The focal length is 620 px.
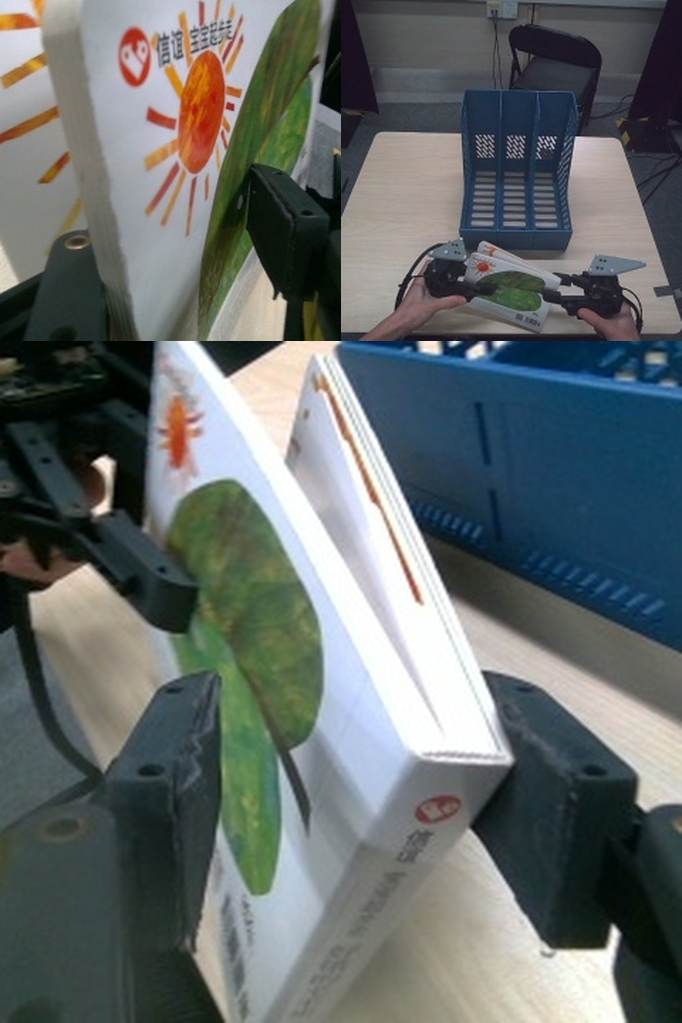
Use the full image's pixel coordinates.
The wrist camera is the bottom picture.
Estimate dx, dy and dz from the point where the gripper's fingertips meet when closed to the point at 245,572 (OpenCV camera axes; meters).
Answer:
(-0.023, -0.033, 0.038)

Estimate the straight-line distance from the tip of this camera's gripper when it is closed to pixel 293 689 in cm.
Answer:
1.0

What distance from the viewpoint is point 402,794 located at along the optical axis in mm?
83

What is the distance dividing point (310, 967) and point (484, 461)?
0.187 meters

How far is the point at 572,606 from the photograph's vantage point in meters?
0.245

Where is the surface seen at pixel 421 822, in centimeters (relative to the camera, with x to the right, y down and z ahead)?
(1.1, 2.0, 8.9)

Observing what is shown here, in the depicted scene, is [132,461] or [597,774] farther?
[132,461]

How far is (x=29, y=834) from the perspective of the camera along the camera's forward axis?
0.192 feet

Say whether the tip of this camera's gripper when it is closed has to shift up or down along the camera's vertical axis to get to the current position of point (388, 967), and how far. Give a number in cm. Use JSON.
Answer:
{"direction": "down", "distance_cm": 7.4}

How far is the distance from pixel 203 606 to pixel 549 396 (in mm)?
123

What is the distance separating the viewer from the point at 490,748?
8.4 centimetres

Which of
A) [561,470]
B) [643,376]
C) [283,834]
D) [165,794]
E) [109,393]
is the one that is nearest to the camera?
[165,794]

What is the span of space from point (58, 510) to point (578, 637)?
185 millimetres

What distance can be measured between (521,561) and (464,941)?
0.150 meters

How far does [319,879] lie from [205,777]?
0.033 m

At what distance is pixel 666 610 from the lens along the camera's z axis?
0.209 metres

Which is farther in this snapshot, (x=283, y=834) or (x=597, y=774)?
(x=283, y=834)

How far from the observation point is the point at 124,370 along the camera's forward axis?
234 millimetres

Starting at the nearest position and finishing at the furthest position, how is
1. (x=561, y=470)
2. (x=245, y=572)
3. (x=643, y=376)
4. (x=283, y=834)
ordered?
(x=283, y=834)
(x=245, y=572)
(x=561, y=470)
(x=643, y=376)

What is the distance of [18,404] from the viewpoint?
20.5cm

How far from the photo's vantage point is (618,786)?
0.235 ft

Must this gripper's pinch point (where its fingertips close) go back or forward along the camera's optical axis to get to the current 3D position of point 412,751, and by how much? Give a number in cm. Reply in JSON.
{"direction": "back", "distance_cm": 3.3}

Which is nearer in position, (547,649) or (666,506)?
(666,506)

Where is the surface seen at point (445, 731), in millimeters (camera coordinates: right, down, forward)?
(14, 7, 83)

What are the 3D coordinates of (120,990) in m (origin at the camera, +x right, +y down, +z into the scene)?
(-0.016, 0.022, 0.044)

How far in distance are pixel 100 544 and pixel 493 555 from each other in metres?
0.160

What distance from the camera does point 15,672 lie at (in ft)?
5.378
